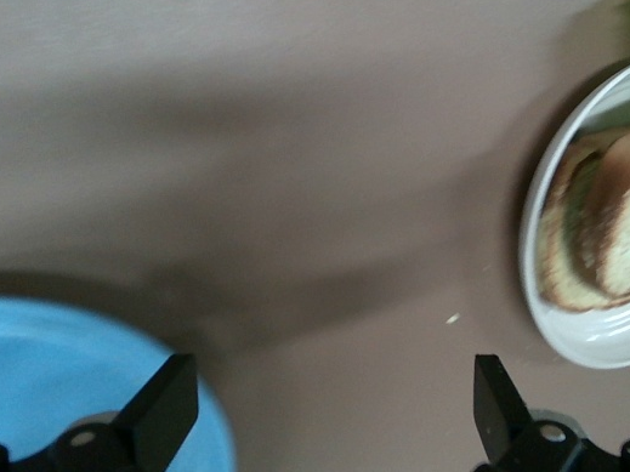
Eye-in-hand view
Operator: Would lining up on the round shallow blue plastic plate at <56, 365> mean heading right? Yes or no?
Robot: No.
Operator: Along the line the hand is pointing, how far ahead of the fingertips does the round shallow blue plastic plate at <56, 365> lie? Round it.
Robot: 1 inch.
